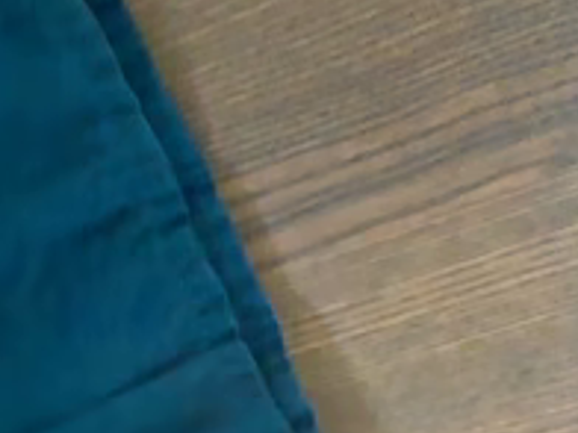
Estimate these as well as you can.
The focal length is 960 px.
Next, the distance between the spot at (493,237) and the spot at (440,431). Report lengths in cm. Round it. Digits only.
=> 6
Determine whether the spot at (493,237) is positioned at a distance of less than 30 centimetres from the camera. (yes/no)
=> Yes
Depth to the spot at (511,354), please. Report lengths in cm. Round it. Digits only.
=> 27
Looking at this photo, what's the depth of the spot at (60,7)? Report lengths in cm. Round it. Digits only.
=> 26
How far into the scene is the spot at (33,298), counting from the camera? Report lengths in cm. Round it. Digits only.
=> 30
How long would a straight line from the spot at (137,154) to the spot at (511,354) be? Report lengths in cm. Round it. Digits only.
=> 12
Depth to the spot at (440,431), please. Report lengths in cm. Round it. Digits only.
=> 28
